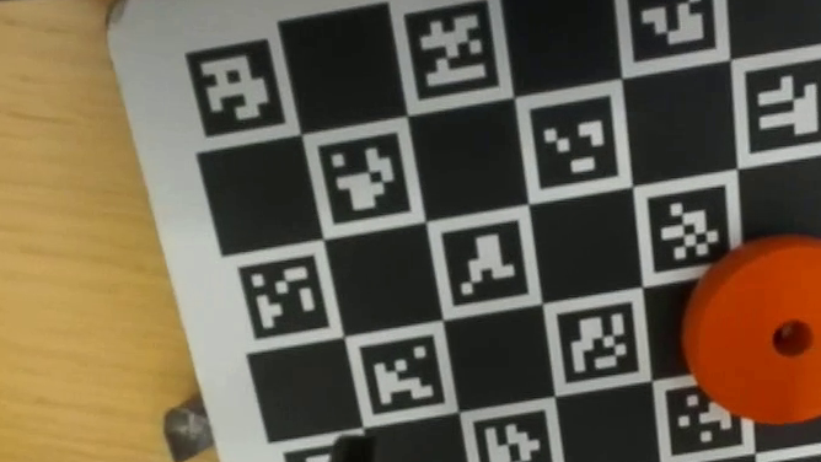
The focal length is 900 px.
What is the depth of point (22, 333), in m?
0.202
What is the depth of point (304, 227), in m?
0.173
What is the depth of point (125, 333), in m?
0.201
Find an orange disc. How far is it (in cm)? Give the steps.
Location: (785, 317)
Edges: (783, 236), (783, 423)
Apparent size = 423 − 236 = 187 px
True size ≈ 3.7 cm
Distance from the camera = focal length × true size ÷ apparent size = 900 × 3.7 ÷ 187 = 17.8 cm
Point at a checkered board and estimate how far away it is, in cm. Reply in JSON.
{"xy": [479, 121], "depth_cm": 16.8}
